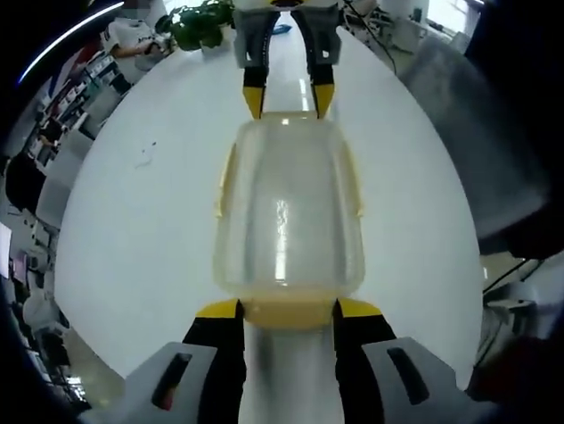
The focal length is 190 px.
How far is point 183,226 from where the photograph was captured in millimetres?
243

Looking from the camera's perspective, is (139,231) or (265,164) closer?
(265,164)

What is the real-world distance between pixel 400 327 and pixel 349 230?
13.5 cm

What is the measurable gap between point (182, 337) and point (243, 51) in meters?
0.336

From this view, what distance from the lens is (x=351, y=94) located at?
0.307 metres

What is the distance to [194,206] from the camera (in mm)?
252

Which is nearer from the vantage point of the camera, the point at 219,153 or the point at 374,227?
the point at 374,227

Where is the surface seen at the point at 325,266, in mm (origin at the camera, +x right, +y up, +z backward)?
(44, -55, -181)

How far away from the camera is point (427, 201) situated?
0.206m

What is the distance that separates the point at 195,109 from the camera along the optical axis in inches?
14.00

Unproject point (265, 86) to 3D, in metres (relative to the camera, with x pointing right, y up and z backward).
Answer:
(-0.018, 0.129, -0.163)

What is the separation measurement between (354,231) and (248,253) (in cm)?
11.7

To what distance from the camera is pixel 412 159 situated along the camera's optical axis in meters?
0.234

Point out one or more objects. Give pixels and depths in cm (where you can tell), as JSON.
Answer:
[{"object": "green plant", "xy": [196, 19]}, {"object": "yellow end latch", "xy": [289, 311], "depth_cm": 10.9}, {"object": "clear plastic container", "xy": [289, 212]}, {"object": "round white table", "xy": [139, 221], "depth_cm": 26.0}]

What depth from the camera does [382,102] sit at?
11.44 inches

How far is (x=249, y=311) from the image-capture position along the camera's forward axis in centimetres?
10.9

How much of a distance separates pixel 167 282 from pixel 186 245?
6.3cm

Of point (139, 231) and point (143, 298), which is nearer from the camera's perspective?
point (143, 298)
